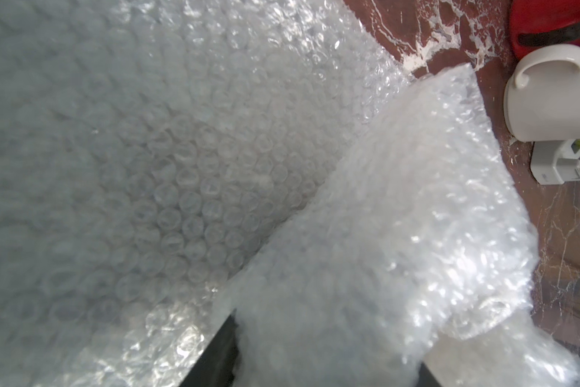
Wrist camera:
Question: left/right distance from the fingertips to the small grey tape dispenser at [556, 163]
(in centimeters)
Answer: 32.2 cm right.

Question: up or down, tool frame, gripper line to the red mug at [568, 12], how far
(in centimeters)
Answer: 11.2 cm up.

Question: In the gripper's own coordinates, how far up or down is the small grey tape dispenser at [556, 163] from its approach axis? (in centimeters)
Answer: 4.2 cm down.

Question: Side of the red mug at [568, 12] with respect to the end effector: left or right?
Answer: Right.

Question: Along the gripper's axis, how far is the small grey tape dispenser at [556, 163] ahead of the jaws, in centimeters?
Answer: 22.9 cm.

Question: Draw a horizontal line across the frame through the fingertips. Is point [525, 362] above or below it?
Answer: Below.

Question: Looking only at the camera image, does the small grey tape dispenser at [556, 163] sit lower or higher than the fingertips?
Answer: Higher.

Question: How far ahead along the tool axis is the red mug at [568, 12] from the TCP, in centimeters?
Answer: 22.0 cm.

